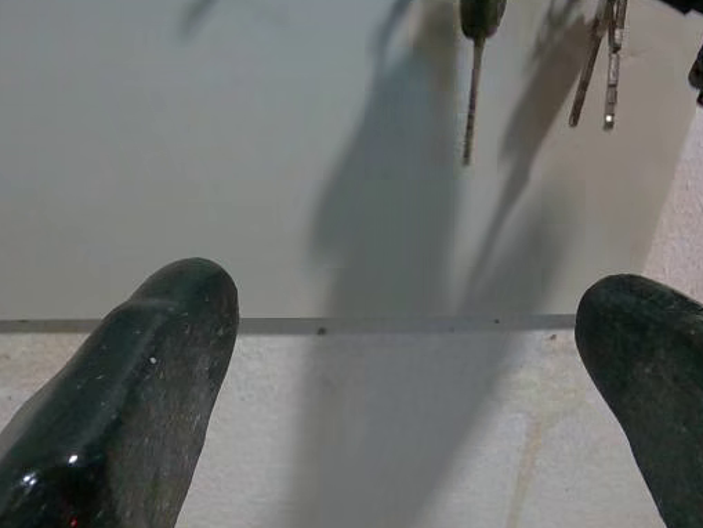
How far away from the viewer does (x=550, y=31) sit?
0.21 m

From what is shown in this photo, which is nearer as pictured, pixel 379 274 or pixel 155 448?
pixel 155 448

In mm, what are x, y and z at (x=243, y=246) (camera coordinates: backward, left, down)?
(-229, 43, -7)

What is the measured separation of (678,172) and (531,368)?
116 mm

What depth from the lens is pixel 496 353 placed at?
275mm

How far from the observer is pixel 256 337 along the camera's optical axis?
9.82 inches

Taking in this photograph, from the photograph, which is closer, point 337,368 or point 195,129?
point 195,129

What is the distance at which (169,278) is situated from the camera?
0.297 ft

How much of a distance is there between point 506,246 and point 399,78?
0.09 metres

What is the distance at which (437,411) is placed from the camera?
285 mm

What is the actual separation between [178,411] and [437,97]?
0.17m

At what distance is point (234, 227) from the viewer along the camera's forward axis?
224 mm

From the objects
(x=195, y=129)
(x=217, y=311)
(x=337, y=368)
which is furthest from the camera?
(x=337, y=368)

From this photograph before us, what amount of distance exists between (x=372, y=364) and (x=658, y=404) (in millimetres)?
193

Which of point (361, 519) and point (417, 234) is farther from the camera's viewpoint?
point (361, 519)

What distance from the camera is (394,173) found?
0.737ft

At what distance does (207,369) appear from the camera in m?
0.09

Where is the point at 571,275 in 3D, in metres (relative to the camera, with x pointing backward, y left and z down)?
(-0.261, -0.103, 0.005)

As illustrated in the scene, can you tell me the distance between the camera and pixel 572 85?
0.720ft

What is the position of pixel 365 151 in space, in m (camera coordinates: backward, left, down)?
(-0.219, -0.006, -0.044)

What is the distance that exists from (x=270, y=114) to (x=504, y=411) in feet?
0.63

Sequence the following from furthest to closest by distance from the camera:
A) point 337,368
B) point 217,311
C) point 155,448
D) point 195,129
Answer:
1. point 337,368
2. point 195,129
3. point 217,311
4. point 155,448

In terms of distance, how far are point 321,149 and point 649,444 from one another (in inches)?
6.37
